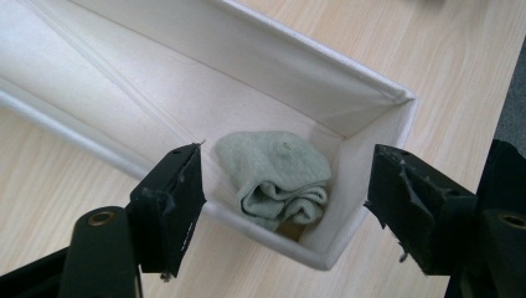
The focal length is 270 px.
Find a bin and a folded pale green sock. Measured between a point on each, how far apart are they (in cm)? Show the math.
Bin: pixel (309, 75), depth ≈ 16.8 cm
Folded pale green sock: pixel (276, 176), depth ≈ 19.7 cm
Difference in the image plane ≈ 6.9 cm
Depth difference = 19.7 − 16.8 = 2.9 cm
Distance = √(difference in the image plane² + depth difference²) = √(6.9² + 2.9²) = 7.5 cm
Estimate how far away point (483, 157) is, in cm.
23.9
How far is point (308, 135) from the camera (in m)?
0.23
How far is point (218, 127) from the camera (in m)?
0.23
